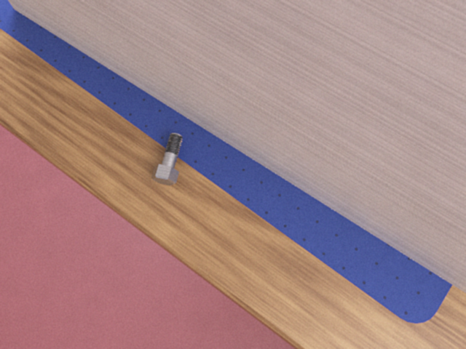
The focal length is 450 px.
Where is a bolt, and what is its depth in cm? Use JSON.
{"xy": [168, 162], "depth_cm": 24.9}
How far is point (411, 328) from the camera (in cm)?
22.9
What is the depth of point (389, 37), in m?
0.118
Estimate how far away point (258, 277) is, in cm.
23.9
